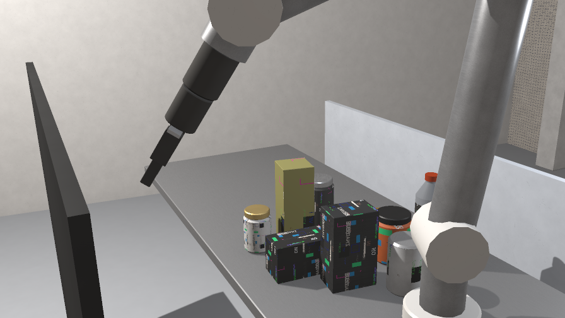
Looking at the point at (x=524, y=28) and the jar at (x=256, y=228), the camera sits closer to the point at (x=524, y=28).
The camera sees the box at (x=294, y=194) at a depth of 1.17 m.
Along the camera's viewing axis, the can at (x=402, y=264) is 1.00 m out.
Along the camera's viewing axis, the point at (x=496, y=159) is 1.36 m out.
In this photo, of the point at (x=432, y=149) and the point at (x=289, y=267), the more distant one is the point at (x=432, y=149).
